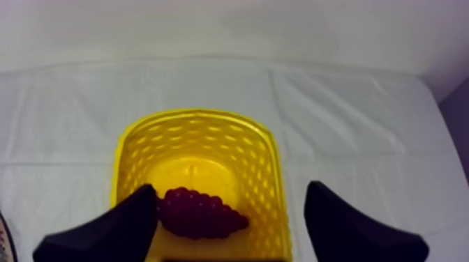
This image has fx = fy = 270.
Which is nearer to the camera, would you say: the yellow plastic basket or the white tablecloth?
The yellow plastic basket.
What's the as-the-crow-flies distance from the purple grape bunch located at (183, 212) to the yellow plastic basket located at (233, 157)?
10.5 centimeters.
